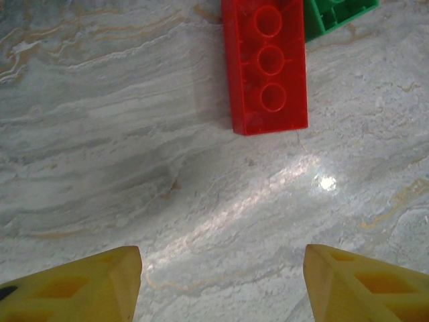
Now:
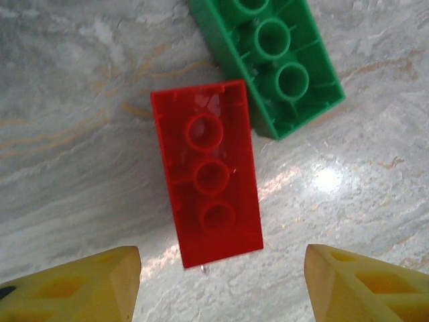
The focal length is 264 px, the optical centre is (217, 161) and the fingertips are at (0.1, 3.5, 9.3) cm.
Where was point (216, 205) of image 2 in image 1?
[272, 85]
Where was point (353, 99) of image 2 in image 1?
[379, 25]
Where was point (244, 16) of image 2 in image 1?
out of view
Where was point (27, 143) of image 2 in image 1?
[118, 31]
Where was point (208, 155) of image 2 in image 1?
[269, 42]
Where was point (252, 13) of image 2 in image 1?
out of view
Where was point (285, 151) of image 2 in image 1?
[321, 65]
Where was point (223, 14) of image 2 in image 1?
out of view
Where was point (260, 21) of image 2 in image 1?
out of view
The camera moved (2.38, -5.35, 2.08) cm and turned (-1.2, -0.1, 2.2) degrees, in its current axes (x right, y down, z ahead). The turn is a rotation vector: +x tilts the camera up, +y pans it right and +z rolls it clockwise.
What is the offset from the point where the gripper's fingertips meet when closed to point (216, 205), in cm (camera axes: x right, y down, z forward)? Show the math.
In image 1: (272, 85)
Lens distortion: small
With the camera's turn undone = (272, 85) rotated by (1.2, 0.1, -2.2) degrees = (270, 77)
Shift in y = 77 − 205 = -128 px
Pixels from centre = 77 − 161 = -84 px
Depth = (focal length × move down − pixels from centre × move ahead) / shift = (264 × (-5.35) − (-84) × 2.08) / (-128) = (-1412.4 − (-174.72)) / (-128) = -1237.68 / (-128) = 9.7 cm
Right of the camera = (x − centre x) × depth / focal length = (216 − 217) × 9.7 / 264 = 0.0 cm
Down from the camera = (y − centre y) × depth / focal length = (205 − 161) × 9.7 / 264 = 1.6 cm
Offset = (right, down, depth) − fingertips = (0.0, 1.6, 9.7) − (0.1, 3.5, 9.3) = (-0.1, -1.9, 0.4) cm
Is that point where the fingertips would close? maybe
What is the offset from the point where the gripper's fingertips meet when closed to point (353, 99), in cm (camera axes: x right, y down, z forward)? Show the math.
In image 1: (379, 25)
Lens distortion: small
With the camera's turn undone = (379, 25) rotated by (1.2, 0.1, -2.2) degrees = (376, 12)
Shift in y = 12 − 99 = -87 px
Pixels from centre = 12 − 161 = -149 px
Depth = (focal length × move down − pixels from centre × move ahead) / shift = (264 × (-5.35) − (-149) × 2.08) / (-87) = (-1412.4 − (-309.92)) / (-87) = -1102.48 / (-87) = 12.7 cm
Right of the camera = (x − centre x) × depth / focal length = (353 − 217) × 12.7 / 264 = 6.5 cm
Down from the camera = (y − centre y) × depth / focal length = (99 − 161) × 12.7 / 264 = -3.0 cm
Offset = (right, down, depth) − fingertips = (6.5, -3.0, 12.7) − (0.1, 3.5, 9.3) = (6.4, -6.5, 3.4) cm
Is that point where the fingertips would close? no
